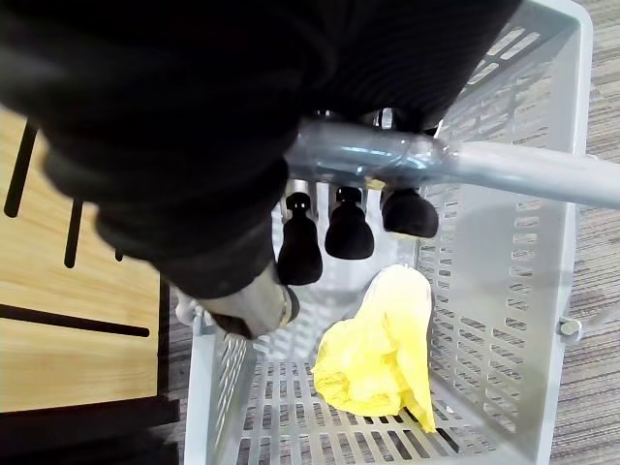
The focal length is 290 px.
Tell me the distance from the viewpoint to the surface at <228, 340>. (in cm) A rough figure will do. That's 21 centimeters.
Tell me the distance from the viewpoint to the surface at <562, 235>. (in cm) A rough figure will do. That's 20 centimeters.
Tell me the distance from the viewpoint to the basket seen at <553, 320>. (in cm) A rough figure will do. That's 21 centimeters.
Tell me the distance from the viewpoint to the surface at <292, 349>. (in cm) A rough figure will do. That's 35 centimeters.
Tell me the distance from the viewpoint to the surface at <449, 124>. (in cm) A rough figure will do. That's 32 centimeters.
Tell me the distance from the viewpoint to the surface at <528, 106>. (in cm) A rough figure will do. That's 23 centimeters.
